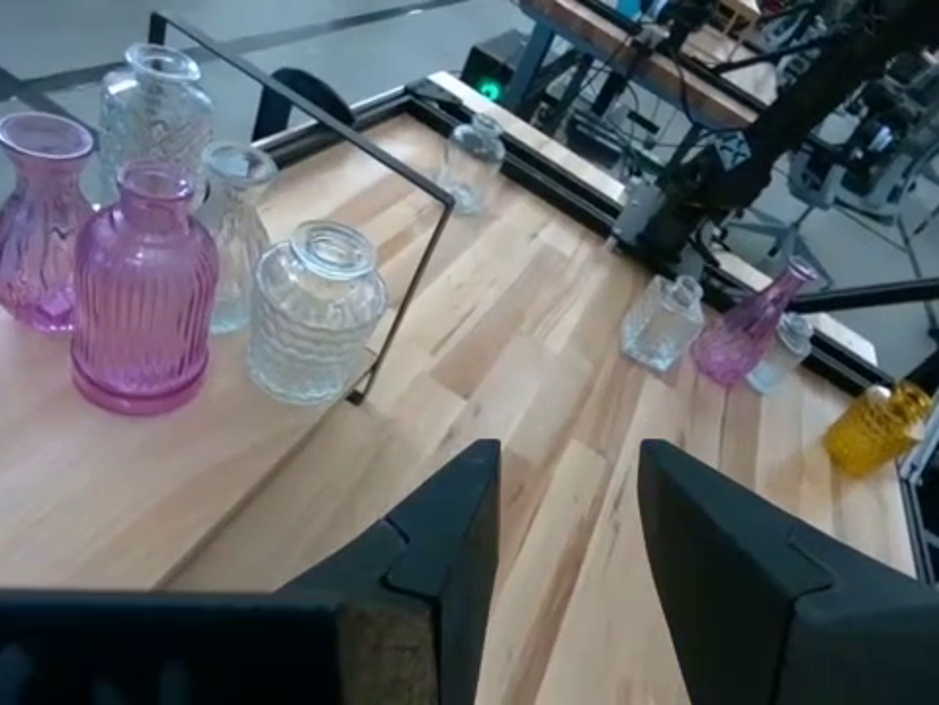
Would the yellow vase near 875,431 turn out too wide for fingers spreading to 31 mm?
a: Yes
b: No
a

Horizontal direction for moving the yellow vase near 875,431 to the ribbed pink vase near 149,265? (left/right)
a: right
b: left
b

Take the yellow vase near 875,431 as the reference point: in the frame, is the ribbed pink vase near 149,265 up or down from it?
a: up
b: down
a

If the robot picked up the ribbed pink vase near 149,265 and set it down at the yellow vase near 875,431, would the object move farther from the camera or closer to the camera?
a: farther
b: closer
a

